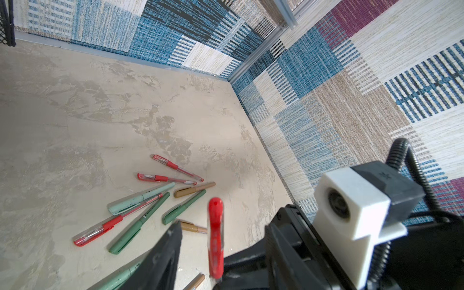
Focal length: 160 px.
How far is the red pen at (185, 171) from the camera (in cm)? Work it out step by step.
Real size ≈ 14.9 cm
Edges: (153, 155), (203, 181)
Apparent size = sqrt((203 - 153)^2 + (181 - 155)^2) = 56 px
Distance from the camera = focal length * real size / apparent size = 160 * 14.9 / 56 = 42.6 cm
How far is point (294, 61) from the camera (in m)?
0.748
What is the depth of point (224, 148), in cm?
60.3
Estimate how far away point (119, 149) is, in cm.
34.8
